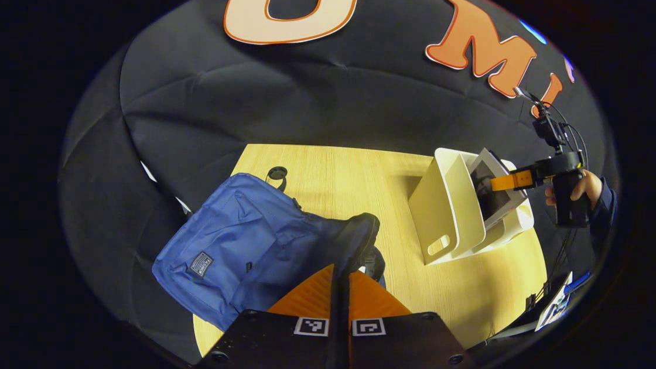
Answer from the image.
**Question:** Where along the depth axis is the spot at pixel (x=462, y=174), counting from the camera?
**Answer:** ~0.366 meters

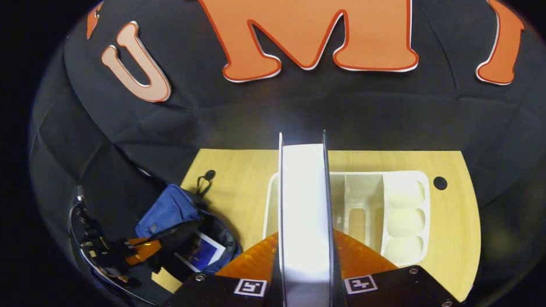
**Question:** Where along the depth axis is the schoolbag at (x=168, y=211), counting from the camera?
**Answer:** ~0.534 meters

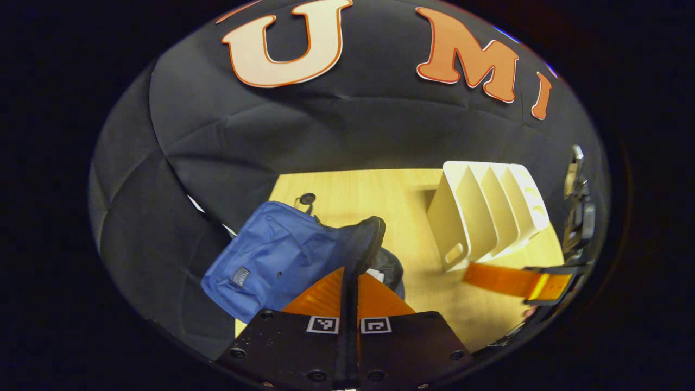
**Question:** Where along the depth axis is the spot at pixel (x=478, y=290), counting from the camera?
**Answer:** ~0.288 meters

